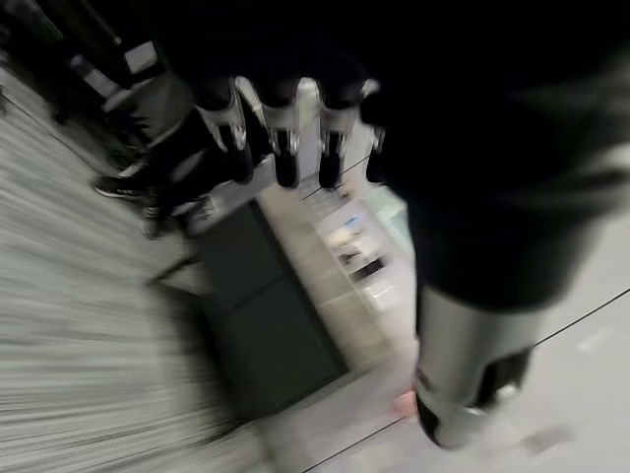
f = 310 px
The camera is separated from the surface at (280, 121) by 15 cm.
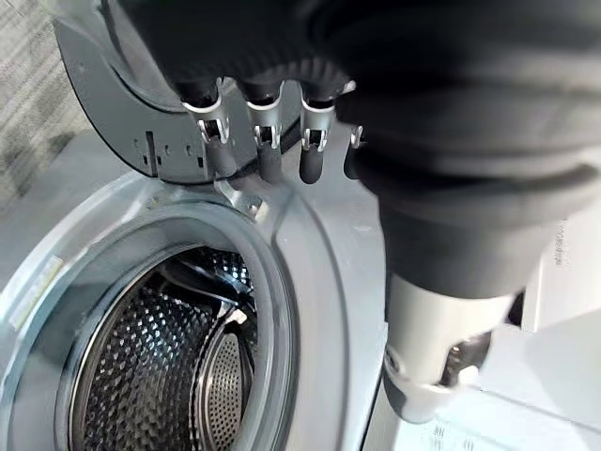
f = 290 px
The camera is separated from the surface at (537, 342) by 15 cm.
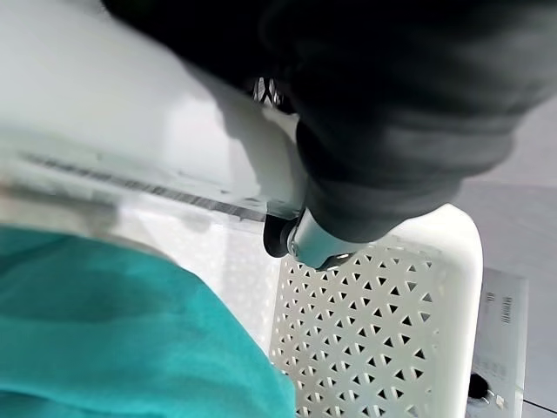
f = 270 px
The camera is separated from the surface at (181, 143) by 7 cm.
